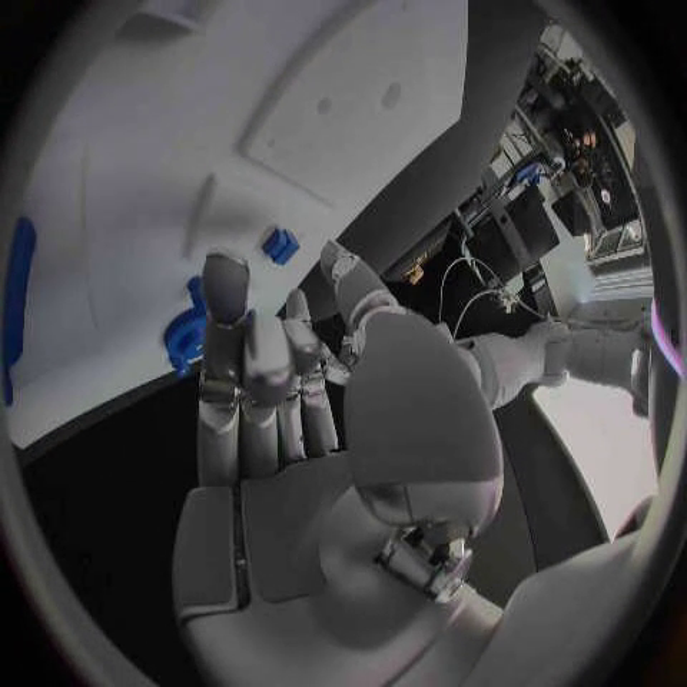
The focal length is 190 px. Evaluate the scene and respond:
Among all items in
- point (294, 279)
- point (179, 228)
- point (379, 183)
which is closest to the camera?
point (179, 228)

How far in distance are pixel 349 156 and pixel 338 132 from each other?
0.090ft

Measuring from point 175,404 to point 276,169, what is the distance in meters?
0.672

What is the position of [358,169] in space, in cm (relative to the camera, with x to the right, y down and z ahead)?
(1.7, -11.7, 13.8)

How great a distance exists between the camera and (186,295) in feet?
0.414

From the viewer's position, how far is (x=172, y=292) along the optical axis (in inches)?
4.38

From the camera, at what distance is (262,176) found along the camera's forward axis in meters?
0.094

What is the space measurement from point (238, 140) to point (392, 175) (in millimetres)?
164

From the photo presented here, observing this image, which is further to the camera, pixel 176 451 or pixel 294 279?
pixel 176 451

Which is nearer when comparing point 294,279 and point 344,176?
point 344,176

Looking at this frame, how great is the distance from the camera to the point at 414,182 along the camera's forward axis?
0.217 metres

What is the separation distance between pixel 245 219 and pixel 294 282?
0.145 m

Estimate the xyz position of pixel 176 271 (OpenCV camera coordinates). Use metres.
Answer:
(-0.111, -0.039, 0.101)

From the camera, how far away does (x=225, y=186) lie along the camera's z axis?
79mm

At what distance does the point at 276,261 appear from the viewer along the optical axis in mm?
147

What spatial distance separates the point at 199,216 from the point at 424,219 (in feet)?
1.468

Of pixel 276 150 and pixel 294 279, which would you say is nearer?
pixel 276 150

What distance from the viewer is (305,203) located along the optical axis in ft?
0.451

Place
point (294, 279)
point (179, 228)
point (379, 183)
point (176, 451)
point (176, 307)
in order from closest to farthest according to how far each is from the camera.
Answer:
point (179, 228), point (176, 307), point (379, 183), point (294, 279), point (176, 451)

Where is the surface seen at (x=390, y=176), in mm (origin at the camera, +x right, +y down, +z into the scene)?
(55, -142, 172)

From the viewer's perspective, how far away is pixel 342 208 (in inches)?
6.95

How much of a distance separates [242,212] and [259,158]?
3.2cm

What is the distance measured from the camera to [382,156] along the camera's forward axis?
13.8 cm
